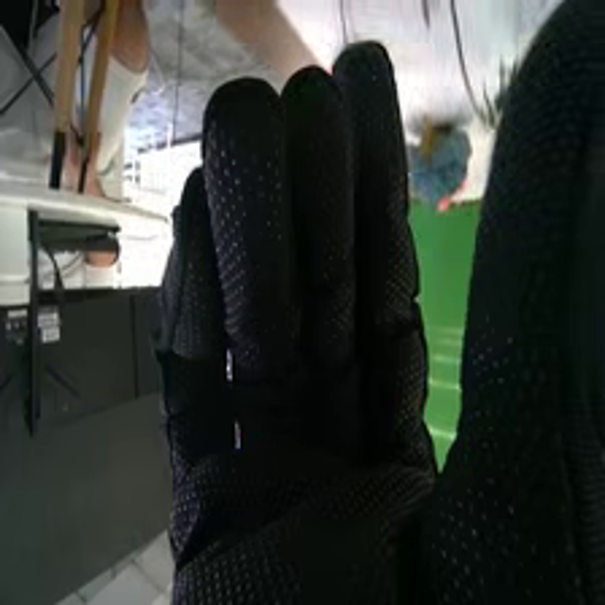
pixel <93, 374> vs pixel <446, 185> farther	Pixel <93, 374>
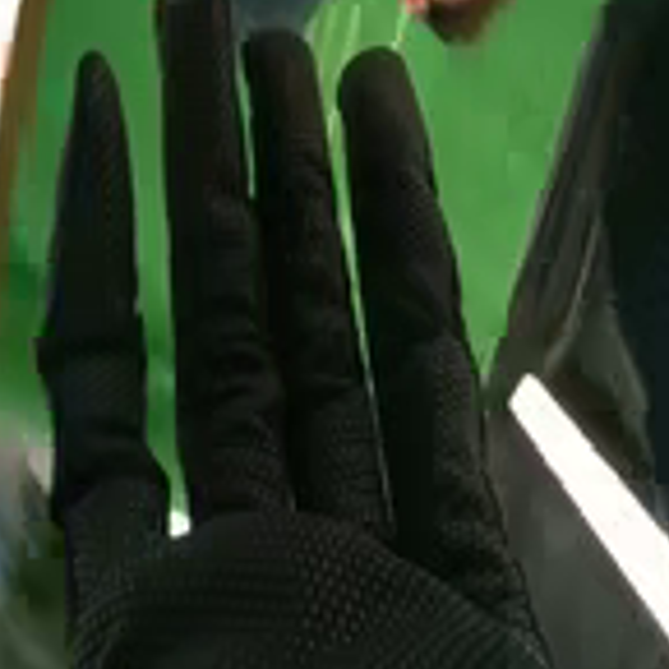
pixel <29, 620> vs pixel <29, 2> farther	Pixel <29, 620>
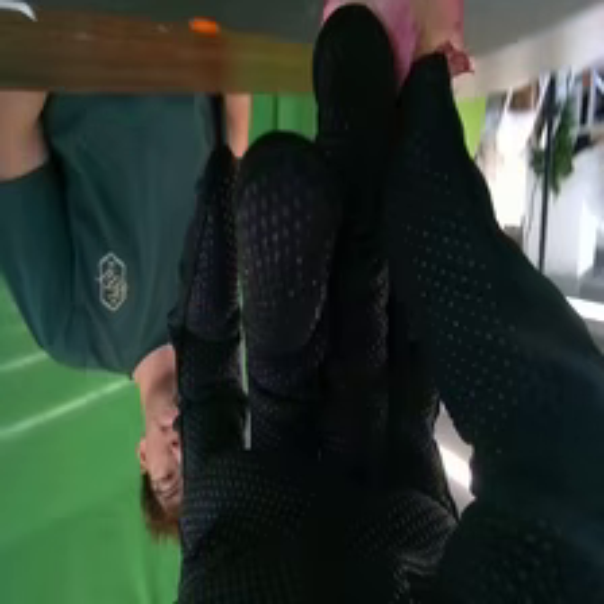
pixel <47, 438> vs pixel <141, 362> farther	Pixel <47, 438>
